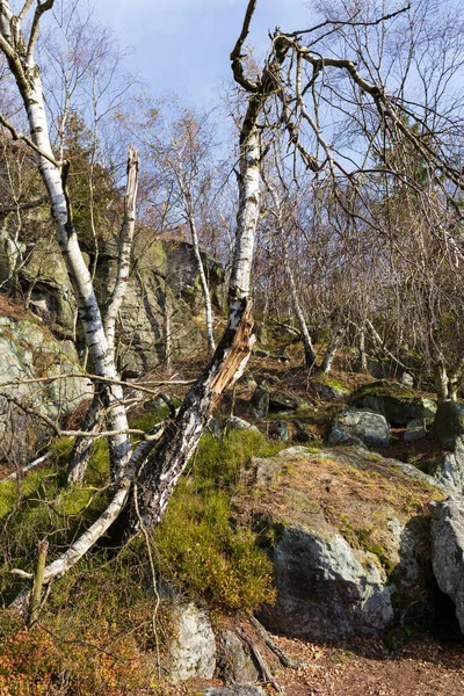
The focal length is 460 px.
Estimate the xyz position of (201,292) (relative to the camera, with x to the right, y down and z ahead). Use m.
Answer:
(-1.14, -2.04, 17.05)

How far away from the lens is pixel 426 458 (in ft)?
25.4

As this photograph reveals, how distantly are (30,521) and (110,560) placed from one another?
134 centimetres

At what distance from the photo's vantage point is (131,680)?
358 centimetres

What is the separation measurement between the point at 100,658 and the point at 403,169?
432cm

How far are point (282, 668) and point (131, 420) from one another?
4.94 m

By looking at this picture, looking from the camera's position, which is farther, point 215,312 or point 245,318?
point 215,312

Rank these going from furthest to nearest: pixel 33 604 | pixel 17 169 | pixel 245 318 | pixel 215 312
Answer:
1. pixel 215 312
2. pixel 17 169
3. pixel 245 318
4. pixel 33 604

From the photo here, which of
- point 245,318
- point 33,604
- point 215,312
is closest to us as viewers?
point 33,604

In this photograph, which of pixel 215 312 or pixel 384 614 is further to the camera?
pixel 215 312

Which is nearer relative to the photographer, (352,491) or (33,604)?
(33,604)

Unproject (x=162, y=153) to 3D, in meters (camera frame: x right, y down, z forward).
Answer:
(-2.06, -5.79, 13.70)

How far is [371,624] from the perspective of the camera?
4.83 m

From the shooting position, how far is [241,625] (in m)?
4.62

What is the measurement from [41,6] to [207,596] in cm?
657

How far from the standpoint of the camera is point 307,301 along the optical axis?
3404mm

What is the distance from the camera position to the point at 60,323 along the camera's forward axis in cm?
1186

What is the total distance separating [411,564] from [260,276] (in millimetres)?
3836

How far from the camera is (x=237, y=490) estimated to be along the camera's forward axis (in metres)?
5.64

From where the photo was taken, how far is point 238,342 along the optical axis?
4527 mm

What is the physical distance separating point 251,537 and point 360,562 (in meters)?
1.20

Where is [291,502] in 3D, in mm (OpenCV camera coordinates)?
(711, 1842, 5469)

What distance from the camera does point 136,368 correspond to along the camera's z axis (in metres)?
13.0
